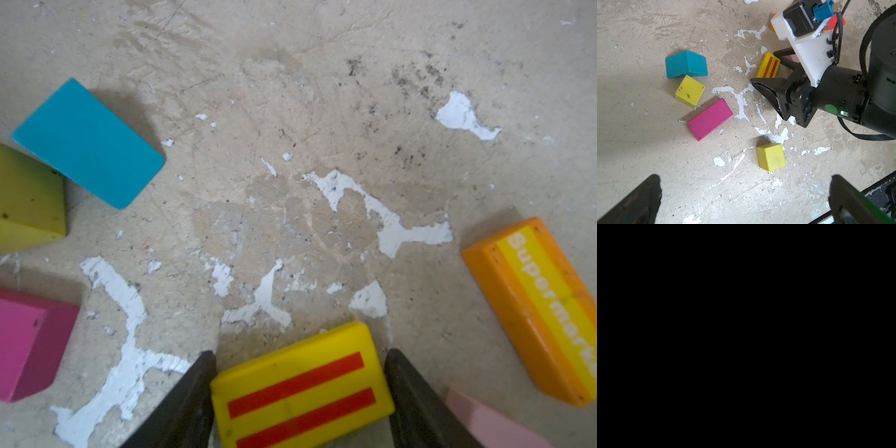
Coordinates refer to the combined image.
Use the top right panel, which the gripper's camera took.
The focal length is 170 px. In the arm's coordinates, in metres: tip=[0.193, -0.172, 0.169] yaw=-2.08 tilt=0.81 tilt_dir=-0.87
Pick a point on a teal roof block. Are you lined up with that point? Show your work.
Teal roof block: at (686, 64)
Where the gripper would land if lowered vertically: (702, 159)
Offset right in the image ~ -0.032 m
Offset up in the image ~ 0.117 m
Image right, in the arm's axes = (cos(yaw), sin(yaw)) = (cos(-2.08), sin(-2.08)) = (-0.487, -0.873)
Image up, in the arm's axes = (-sin(yaw), cos(yaw)) = (0.873, -0.487)
Move = offset right * image right + offset up * image up = -0.032 * (-0.487, -0.873) + 0.117 * (0.873, -0.487) = (0.118, -0.029) m
Goal = tip + move = (0.193, -0.172) + (0.118, -0.029) = (0.311, -0.201) m
Length of the move = sqrt(0.118**2 + (-0.029)**2) = 0.122 m
Lined up (within 0.02 m)? 0.122 >= 0.02, so no
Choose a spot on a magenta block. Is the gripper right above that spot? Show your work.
Magenta block: at (709, 118)
Where the gripper would land if lowered vertically: (702, 159)
Offset right in the image ~ 0.004 m
Offset up in the image ~ 0.052 m
Image right, in the arm's axes = (cos(yaw), sin(yaw)) = (cos(-2.08), sin(-2.08)) = (-0.487, -0.873)
Image up, in the arm's axes = (-sin(yaw), cos(yaw)) = (0.873, -0.487)
Move = offset right * image right + offset up * image up = 0.004 * (-0.487, -0.873) + 0.052 * (0.873, -0.487) = (0.043, -0.029) m
Goal = tip + move = (0.193, -0.172) + (0.043, -0.029) = (0.236, -0.201) m
Length of the move = sqrt(0.043**2 + (-0.029)**2) = 0.052 m
Lined up (within 0.02 m)? 0.052 >= 0.02, so no
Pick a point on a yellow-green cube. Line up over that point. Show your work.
Yellow-green cube: at (690, 90)
Where the gripper would land if lowered vertically: (702, 159)
Offset right in the image ~ -0.025 m
Offset up in the image ~ 0.082 m
Image right, in the arm's axes = (cos(yaw), sin(yaw)) = (cos(-2.08), sin(-2.08)) = (-0.487, -0.873)
Image up, in the arm's axes = (-sin(yaw), cos(yaw)) = (0.873, -0.487)
Move = offset right * image right + offset up * image up = -0.025 * (-0.487, -0.873) + 0.082 * (0.873, -0.487) = (0.084, -0.018) m
Goal = tip + move = (0.193, -0.172) + (0.084, -0.018) = (0.277, -0.190) m
Length of the move = sqrt(0.084**2 + (-0.018)**2) = 0.086 m
Lined up before the move (within 0.02 m)? 0.086 >= 0.02, so no
